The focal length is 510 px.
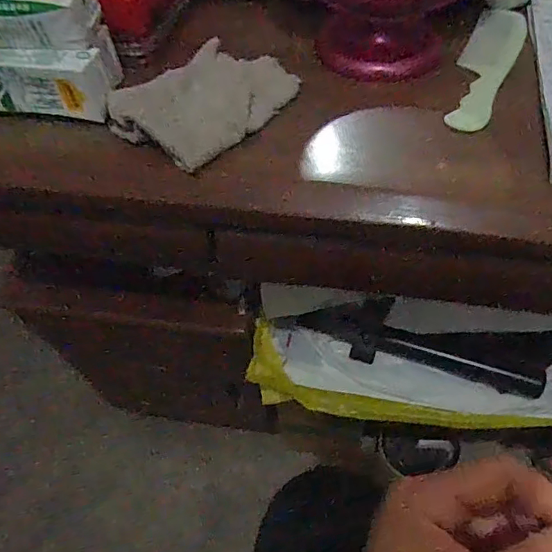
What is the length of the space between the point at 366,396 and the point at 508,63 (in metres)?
0.395

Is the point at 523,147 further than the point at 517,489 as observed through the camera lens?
Yes

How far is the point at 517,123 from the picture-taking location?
1.392ft

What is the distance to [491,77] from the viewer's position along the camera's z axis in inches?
18.38

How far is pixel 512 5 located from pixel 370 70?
19.0cm

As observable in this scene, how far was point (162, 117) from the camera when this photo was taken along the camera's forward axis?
417mm

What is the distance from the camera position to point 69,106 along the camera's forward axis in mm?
462

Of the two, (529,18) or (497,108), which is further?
(529,18)

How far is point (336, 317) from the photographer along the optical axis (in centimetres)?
64.0

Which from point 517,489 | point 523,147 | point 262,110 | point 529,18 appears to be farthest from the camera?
point 529,18

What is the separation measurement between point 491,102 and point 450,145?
0.067 metres

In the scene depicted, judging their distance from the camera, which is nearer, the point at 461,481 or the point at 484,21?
the point at 461,481

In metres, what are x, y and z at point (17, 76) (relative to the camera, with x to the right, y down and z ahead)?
(-0.206, -0.159, 0.449)

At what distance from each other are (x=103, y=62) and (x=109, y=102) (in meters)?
0.033

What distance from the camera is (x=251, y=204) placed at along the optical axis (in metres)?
0.427

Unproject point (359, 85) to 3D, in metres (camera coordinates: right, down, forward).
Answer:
(0.079, -0.176, 0.482)

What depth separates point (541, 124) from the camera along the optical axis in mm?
418

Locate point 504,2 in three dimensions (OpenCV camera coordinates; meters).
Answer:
(0.243, -0.287, 0.540)

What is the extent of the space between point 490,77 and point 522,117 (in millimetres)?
64

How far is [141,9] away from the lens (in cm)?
50.7

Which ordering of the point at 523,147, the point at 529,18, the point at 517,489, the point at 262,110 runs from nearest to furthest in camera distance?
the point at 517,489 < the point at 523,147 < the point at 262,110 < the point at 529,18

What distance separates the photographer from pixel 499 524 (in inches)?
7.32

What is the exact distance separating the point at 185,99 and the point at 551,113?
1.004ft
